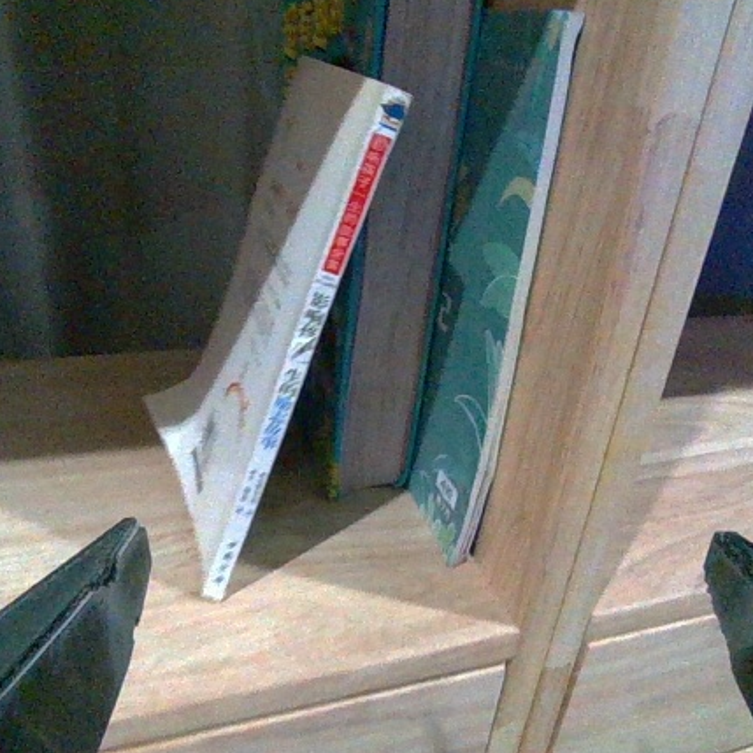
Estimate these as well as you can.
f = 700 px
Input: lateral/vertical alignment correction for the teal book at (525,51)
Output: 4.6 centimeters right / 5.5 centimeters up
Input: How far ahead of your fingertips is the teal book at (525,51), counting only the way the gripper faces?
Output: 18.6 centimeters
